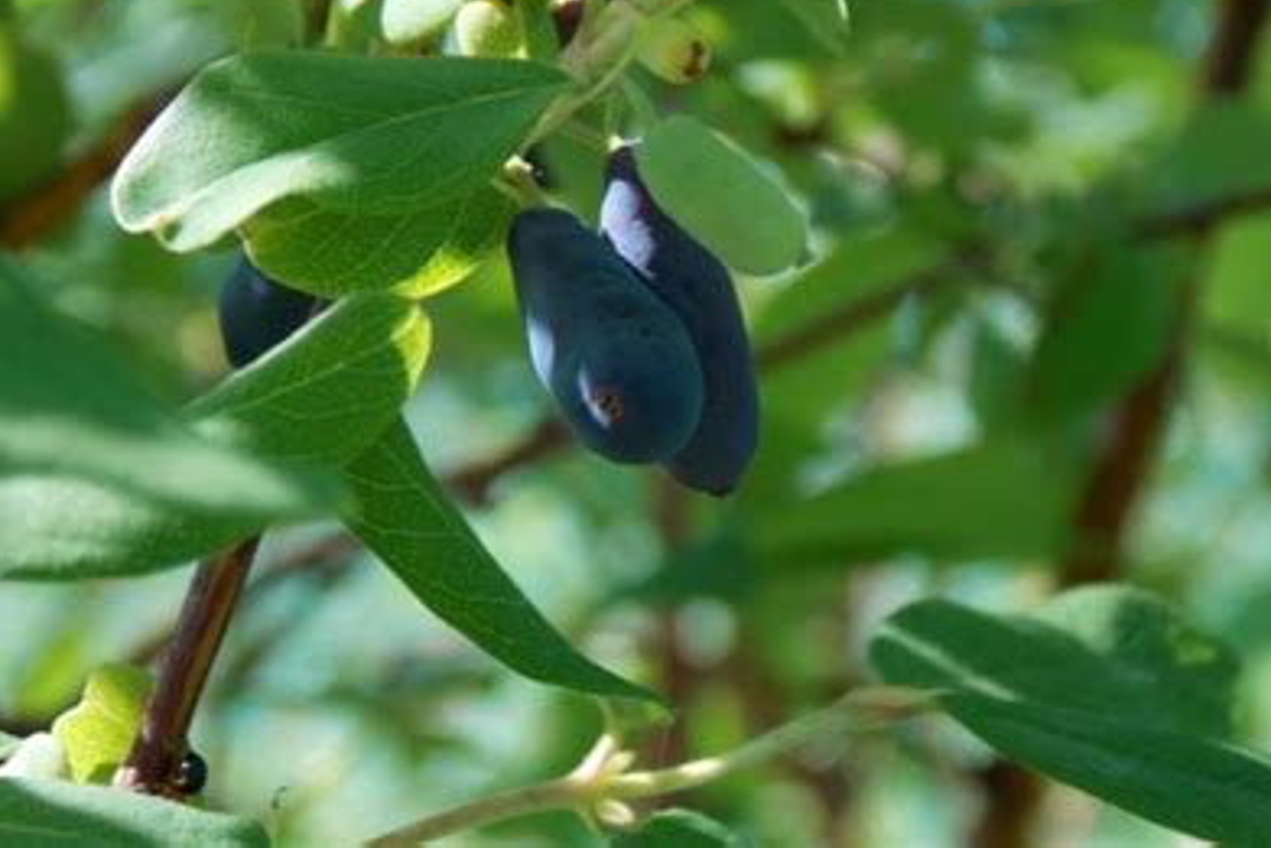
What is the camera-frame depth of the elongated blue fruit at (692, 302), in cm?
42.1
